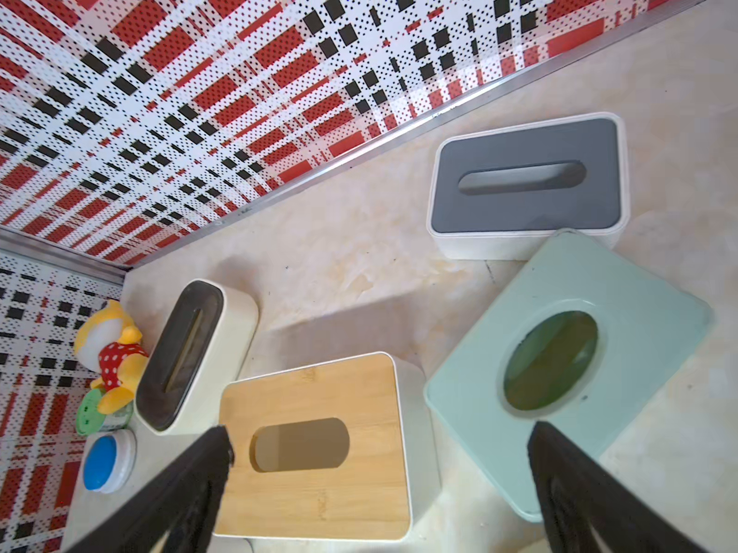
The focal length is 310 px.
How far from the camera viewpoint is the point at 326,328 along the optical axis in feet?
1.418

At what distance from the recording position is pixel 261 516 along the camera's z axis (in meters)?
0.281

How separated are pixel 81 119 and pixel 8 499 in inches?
23.40

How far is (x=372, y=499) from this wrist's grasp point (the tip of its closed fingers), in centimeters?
18.7

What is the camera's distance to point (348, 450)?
274 mm

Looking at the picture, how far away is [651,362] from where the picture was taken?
0.647 feet

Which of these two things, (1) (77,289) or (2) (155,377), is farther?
(1) (77,289)

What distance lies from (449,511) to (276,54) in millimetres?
539

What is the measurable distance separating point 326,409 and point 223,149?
449 millimetres

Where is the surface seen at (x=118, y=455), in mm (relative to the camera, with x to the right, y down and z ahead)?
(-402, 267, 507)

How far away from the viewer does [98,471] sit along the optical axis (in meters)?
0.506

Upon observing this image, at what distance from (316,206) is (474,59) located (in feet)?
1.035

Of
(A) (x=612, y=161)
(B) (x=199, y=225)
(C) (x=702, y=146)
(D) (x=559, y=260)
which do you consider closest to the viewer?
(D) (x=559, y=260)

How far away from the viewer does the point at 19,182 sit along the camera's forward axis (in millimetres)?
511

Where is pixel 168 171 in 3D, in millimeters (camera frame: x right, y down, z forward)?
(-352, -173, 547)

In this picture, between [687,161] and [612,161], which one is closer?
[612,161]

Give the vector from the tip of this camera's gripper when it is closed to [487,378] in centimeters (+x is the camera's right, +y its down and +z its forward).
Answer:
(8.8, 2.2, 13.8)

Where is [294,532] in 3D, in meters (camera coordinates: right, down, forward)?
(-0.062, 0.200, 0.263)

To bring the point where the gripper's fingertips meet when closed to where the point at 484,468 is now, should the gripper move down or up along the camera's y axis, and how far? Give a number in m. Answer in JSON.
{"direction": "down", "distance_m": 0.075}

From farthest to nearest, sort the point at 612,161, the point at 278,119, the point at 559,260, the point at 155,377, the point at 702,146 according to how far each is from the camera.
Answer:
the point at 278,119, the point at 155,377, the point at 702,146, the point at 612,161, the point at 559,260

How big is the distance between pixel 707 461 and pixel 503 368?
0.568 feet

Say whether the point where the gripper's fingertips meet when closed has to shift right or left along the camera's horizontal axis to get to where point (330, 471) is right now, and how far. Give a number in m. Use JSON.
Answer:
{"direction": "left", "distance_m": 0.034}

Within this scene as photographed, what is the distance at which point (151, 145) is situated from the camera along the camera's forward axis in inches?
19.61

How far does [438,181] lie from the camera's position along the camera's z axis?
1.176ft

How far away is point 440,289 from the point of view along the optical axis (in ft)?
1.236

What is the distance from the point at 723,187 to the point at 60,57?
73.0 cm

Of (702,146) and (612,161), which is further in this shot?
(702,146)
